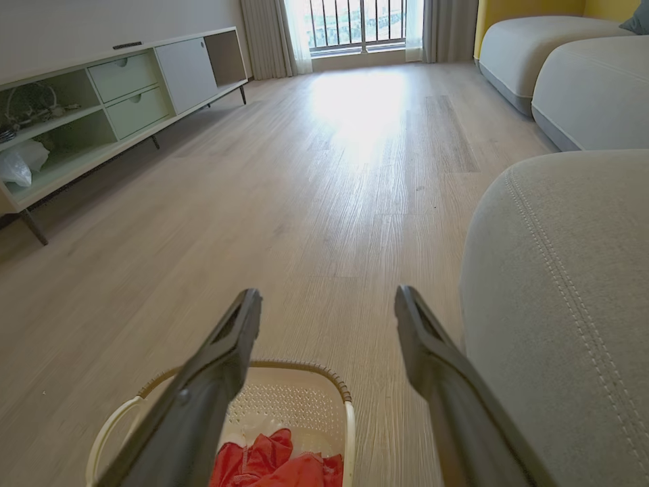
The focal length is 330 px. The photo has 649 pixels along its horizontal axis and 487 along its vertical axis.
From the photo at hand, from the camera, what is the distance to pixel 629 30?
1.235 m

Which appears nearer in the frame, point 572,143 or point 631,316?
point 631,316

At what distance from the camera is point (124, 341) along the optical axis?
2.395 feet

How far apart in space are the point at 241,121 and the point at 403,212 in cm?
149.1

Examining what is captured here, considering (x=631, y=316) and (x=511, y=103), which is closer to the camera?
(x=631, y=316)

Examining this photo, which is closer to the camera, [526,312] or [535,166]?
[526,312]

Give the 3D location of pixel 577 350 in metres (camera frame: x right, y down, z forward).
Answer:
(0.178, 0.075, 0.233)

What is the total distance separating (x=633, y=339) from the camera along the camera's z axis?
210mm

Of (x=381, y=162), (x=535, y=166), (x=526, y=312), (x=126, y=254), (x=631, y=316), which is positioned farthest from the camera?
(x=381, y=162)

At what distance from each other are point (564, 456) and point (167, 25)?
261.4 cm

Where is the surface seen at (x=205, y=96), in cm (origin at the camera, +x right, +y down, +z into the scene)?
(-67.1, -82.7, 188.3)

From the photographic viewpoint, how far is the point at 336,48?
124.52 inches

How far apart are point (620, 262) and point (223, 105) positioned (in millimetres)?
2731

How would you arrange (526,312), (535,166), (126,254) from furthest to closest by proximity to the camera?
(126,254), (535,166), (526,312)

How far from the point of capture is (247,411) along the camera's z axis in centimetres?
47.2

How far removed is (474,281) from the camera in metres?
0.469

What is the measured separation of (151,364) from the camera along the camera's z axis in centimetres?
66.8

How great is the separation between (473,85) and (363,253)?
1.771 metres

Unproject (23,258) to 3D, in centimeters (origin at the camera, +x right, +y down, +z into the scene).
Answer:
(-98.8, 5.0, 107.9)

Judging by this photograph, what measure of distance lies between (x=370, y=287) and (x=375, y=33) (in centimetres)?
309.1

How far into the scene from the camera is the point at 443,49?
286.0 cm

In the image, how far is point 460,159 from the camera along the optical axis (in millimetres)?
1246

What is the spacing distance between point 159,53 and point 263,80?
182.0 centimetres
